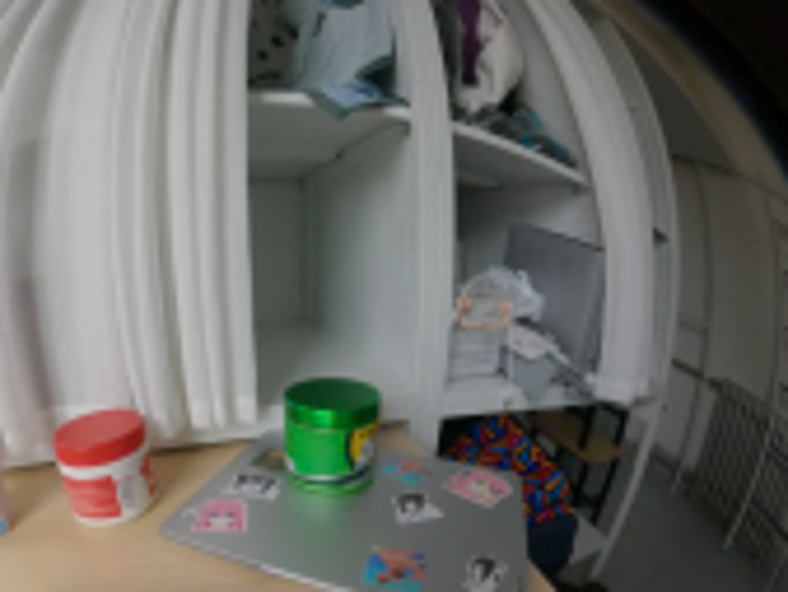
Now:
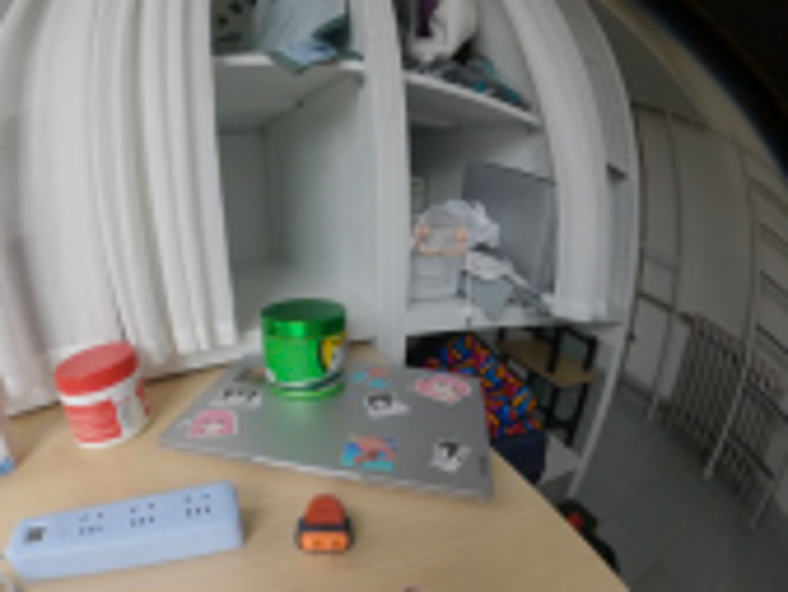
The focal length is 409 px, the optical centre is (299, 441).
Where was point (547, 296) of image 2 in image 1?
[590, 375]
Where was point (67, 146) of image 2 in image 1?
[84, 182]
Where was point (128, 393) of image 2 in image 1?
[130, 472]
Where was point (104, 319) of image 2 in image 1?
[114, 380]
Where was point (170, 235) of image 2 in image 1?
[189, 295]
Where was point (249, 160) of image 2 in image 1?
[286, 214]
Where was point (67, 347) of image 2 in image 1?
[72, 406]
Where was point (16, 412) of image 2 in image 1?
[15, 466]
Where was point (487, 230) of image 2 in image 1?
[531, 302]
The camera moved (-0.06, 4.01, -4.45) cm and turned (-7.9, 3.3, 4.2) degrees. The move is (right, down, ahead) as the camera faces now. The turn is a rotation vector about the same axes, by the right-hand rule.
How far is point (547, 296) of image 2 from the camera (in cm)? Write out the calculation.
Same point in image 1: (590, 375)
Lens distortion: too large to triangulate
Estimated depth ~ 57.9 cm
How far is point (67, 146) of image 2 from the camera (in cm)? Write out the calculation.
Same point in image 1: (84, 182)
Lens distortion: too large to triangulate
Estimated depth ~ 31.4 cm
